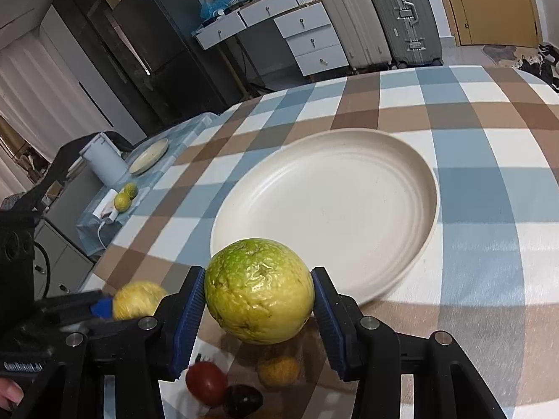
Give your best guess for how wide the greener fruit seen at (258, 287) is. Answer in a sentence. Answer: A grasp on the greener fruit seen at (258, 287) requires a jaw opening of about 1.8 inches.
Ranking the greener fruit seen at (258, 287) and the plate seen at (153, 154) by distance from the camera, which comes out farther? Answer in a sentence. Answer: Comparing the greener fruit seen at (258, 287) with the plate seen at (153, 154), the object at greater depth is the plate.
